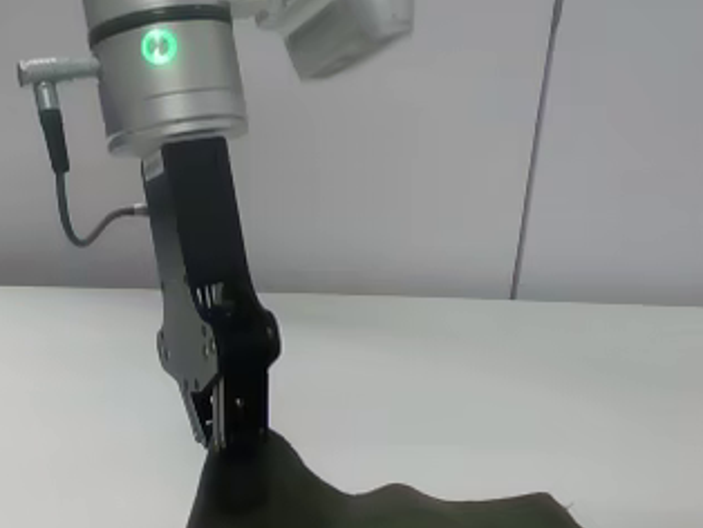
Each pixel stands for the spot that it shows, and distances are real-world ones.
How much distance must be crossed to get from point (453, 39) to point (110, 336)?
287 millimetres

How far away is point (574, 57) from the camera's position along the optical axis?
873mm

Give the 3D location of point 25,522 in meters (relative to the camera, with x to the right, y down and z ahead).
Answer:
(-0.135, 0.107, 0.559)

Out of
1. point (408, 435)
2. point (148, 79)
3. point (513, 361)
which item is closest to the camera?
point (148, 79)

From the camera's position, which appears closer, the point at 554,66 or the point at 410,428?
the point at 410,428

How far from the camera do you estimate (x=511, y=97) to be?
2.874ft

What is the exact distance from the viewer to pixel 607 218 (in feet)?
3.002

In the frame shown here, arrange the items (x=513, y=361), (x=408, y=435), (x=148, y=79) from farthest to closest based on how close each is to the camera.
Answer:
(x=513, y=361) > (x=408, y=435) > (x=148, y=79)

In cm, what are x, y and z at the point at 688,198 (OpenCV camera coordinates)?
(22.3, -4.4, 91.9)

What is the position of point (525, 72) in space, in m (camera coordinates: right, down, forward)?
(0.110, -0.122, 0.872)

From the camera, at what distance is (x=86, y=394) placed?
685 mm

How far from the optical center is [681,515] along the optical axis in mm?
628

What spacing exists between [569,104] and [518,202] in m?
0.072

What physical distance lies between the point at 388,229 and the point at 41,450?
33.9 cm

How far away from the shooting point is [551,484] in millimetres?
644

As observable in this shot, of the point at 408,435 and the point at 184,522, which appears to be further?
the point at 408,435

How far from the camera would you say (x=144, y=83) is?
55.7cm

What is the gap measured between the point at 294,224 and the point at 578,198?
0.189m

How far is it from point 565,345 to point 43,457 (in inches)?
13.56

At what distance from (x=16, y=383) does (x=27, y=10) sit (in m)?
0.248

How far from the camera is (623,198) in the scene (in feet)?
2.991

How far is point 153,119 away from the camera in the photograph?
1.827ft

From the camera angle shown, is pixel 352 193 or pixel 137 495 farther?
pixel 352 193
